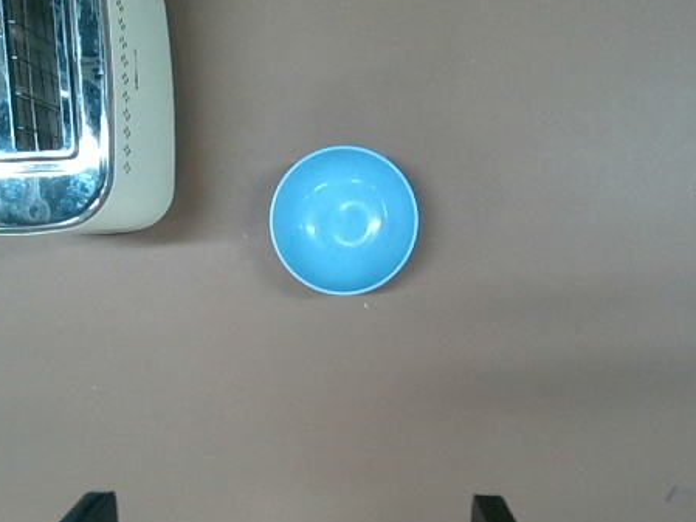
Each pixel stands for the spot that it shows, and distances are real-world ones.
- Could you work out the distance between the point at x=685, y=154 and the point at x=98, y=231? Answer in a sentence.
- Taking depth into account, the point at x=685, y=154 and the point at x=98, y=231 are 21.9in apart.
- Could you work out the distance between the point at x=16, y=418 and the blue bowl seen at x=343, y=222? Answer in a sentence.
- Taking depth into account, the point at x=16, y=418 and the blue bowl seen at x=343, y=222 are 15.8in apart.
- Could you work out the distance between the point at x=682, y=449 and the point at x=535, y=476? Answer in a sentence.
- Taking depth into account, the point at x=682, y=449 and the point at x=535, y=476 are 6.0in apart.
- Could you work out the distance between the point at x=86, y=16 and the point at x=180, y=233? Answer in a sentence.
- Taking depth into account, the point at x=86, y=16 and the point at x=180, y=233 are 8.9in apart.
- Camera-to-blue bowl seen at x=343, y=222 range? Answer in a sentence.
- The estimated depth of the blue bowl seen at x=343, y=222 from the camera is 22.9in.
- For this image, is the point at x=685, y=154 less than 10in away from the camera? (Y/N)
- N
